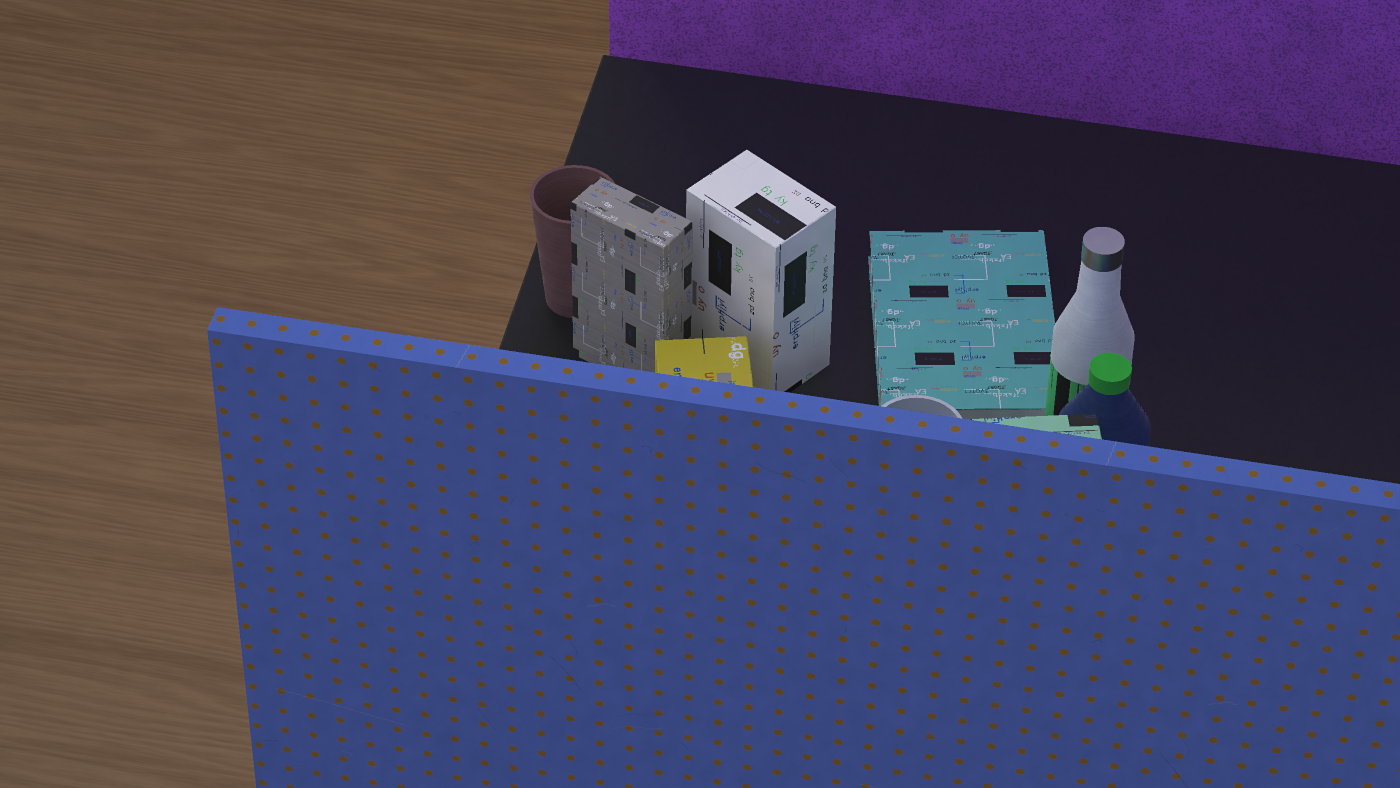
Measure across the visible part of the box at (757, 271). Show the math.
Physical size: about 10.7 cm
Opposite edges: (693, 271), (832, 271)
Apparent size = 832 - 693 = 139 px
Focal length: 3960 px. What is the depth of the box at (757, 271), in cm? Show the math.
Depth = focal length * physical size / apparent size = 3960 * 10.7 / 139 = 304.8 cm
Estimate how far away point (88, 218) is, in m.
4.54
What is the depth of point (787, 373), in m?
3.04
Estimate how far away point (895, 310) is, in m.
3.09
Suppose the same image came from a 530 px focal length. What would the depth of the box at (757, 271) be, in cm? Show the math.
Depth = focal length * physical size / apparent size = 530 * 10.7 / 139 = 40.8 cm
